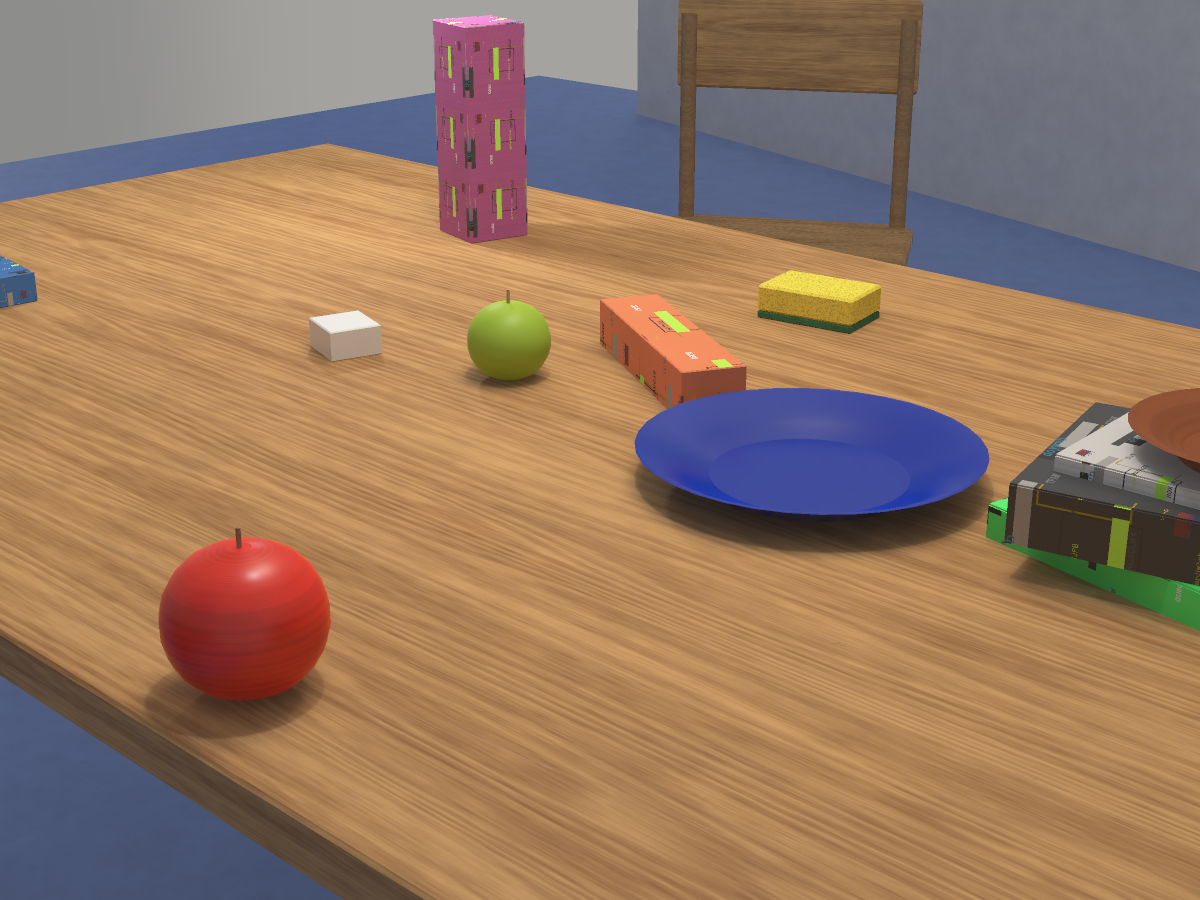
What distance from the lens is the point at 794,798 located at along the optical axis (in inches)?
29.67

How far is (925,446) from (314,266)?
0.679 metres

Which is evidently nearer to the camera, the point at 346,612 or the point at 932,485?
the point at 346,612

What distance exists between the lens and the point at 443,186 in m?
1.680

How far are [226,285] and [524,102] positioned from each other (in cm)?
33.8

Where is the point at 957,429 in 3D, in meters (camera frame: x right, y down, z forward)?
(0.231, -0.013, 1.118)

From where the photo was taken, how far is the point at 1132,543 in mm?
915

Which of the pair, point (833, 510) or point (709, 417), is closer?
point (833, 510)

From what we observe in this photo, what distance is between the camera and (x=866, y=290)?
140.0 cm

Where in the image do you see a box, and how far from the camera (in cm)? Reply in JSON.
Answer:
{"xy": [667, 350], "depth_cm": 122.5}

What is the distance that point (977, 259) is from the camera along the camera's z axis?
4641 millimetres

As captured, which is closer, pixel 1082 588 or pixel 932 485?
pixel 1082 588

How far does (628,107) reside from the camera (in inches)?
267.80

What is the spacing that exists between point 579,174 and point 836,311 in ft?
14.246

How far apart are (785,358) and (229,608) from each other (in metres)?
0.634

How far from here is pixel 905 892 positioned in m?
0.690

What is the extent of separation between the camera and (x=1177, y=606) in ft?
2.985

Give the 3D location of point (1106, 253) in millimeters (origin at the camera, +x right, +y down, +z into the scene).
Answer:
(1375, -533, 4698)
